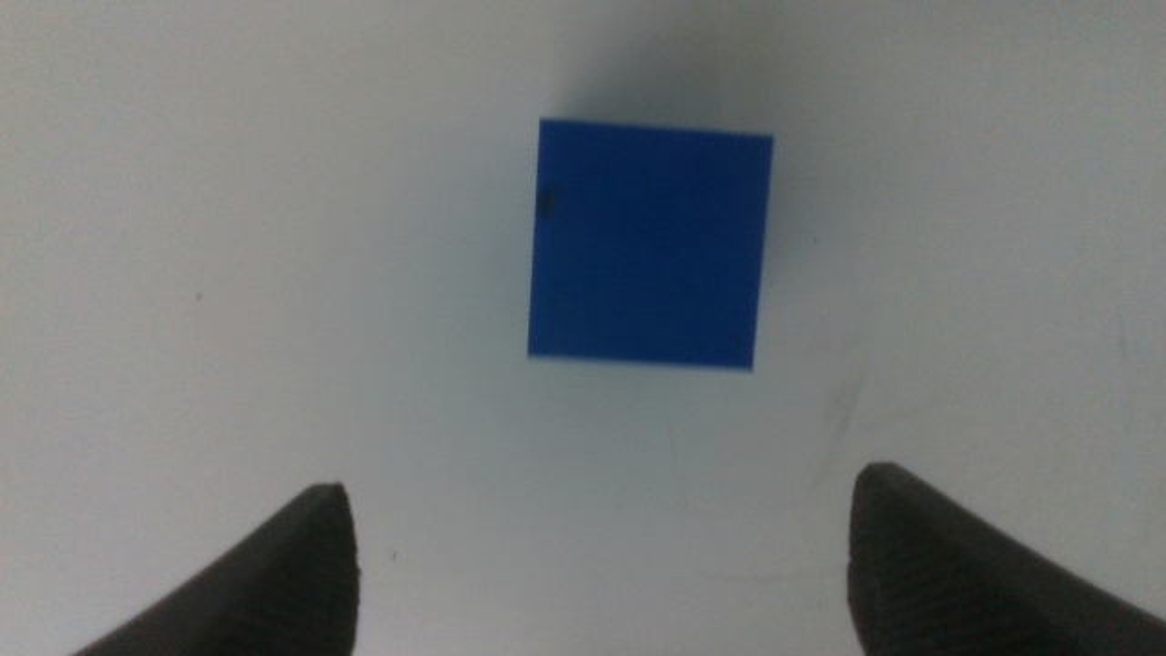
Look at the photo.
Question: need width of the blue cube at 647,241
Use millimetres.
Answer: Approx. 49mm

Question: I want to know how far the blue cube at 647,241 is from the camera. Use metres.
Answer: Approx. 0.170m

